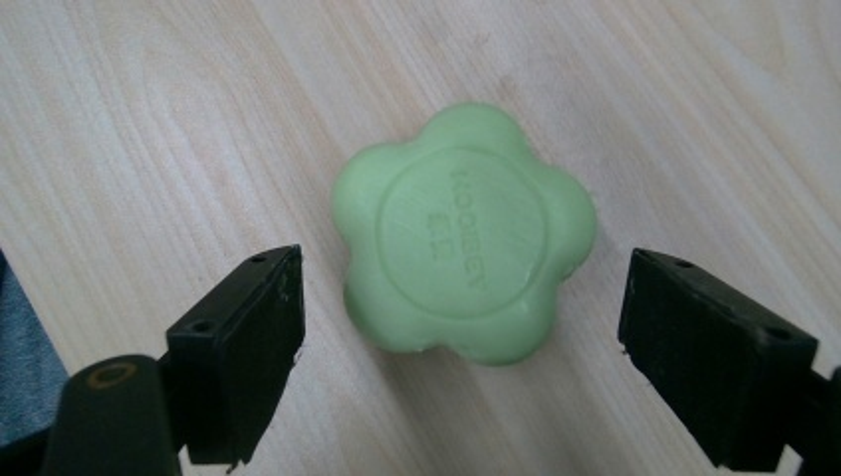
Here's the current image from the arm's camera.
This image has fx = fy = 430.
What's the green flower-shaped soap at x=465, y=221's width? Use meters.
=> 0.061 m
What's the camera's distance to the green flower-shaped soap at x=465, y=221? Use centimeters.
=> 9.9 cm
